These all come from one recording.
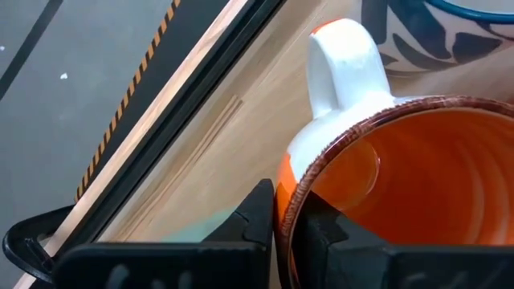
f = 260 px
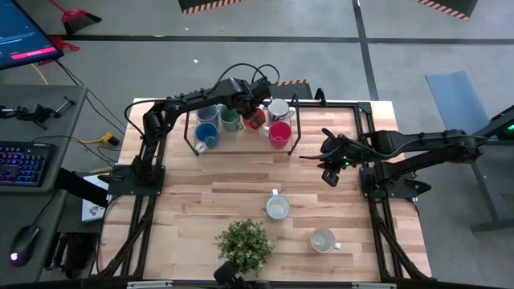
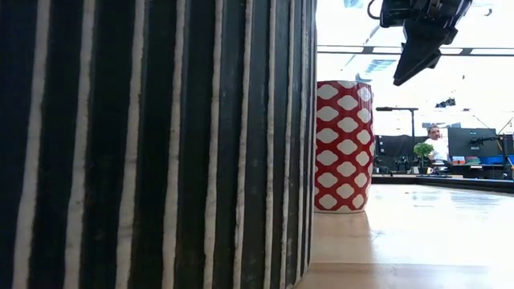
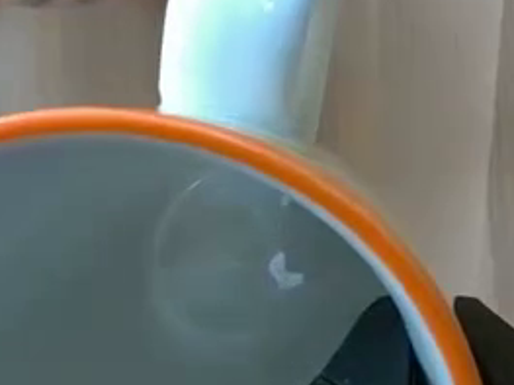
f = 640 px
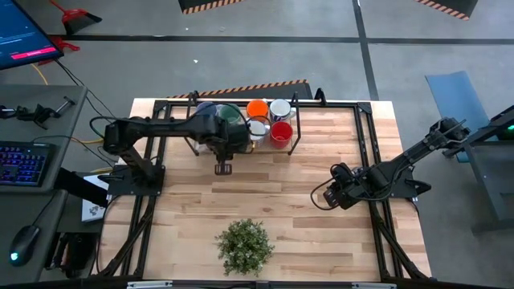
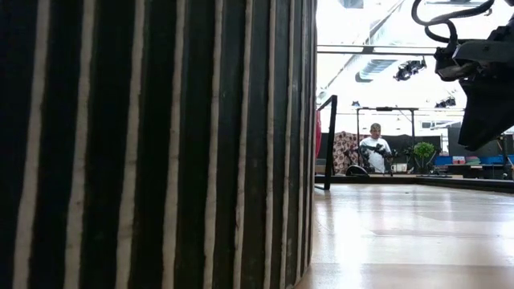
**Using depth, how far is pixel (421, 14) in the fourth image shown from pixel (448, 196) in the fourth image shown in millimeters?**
About 68 millimetres

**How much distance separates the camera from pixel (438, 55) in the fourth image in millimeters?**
About 226 millimetres

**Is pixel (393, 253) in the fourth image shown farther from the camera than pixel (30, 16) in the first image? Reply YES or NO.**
NO

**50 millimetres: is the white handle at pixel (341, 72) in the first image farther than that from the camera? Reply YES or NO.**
YES

